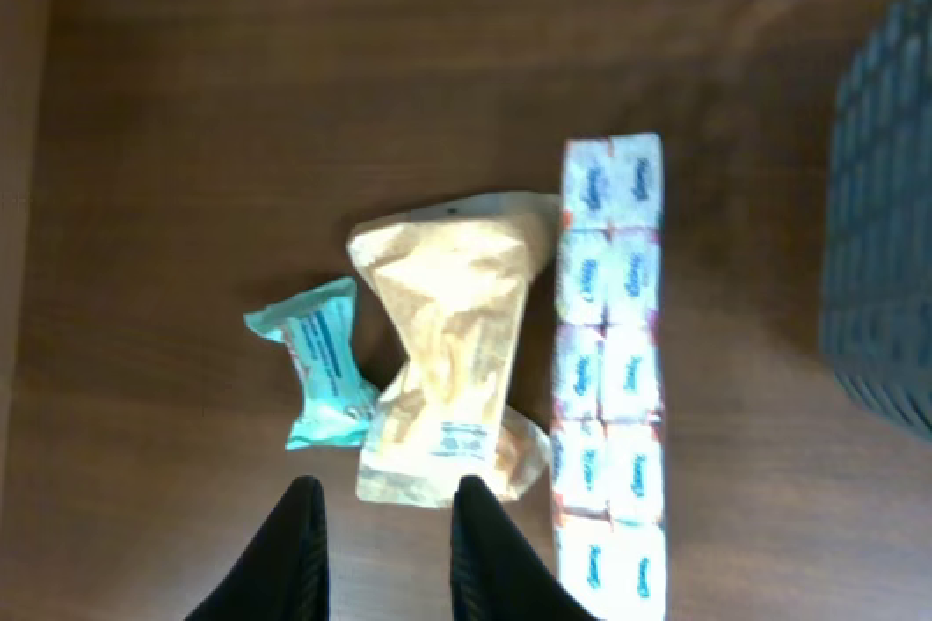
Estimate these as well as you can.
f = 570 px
Q: For someone facing the camera, would it be right to tell them the teal wrapper is on their left compared to the tan pouch?
A. yes B. no
A: B. no
Q: Suppose the teal wrapper and the tan pouch switched positions. On which side of the tan pouch would the teal wrapper then be, right or left?
A. right B. left
A: A. right
